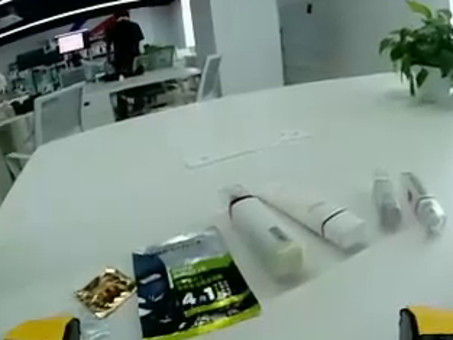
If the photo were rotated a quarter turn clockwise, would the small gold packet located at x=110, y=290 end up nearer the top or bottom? top
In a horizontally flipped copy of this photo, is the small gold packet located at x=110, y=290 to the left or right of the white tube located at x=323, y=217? right
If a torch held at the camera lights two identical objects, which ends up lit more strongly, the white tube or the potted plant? the white tube
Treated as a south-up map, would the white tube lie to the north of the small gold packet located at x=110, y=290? no
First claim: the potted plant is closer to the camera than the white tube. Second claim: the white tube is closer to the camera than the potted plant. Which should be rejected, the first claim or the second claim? the first claim
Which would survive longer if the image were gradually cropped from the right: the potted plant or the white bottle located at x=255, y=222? the white bottle
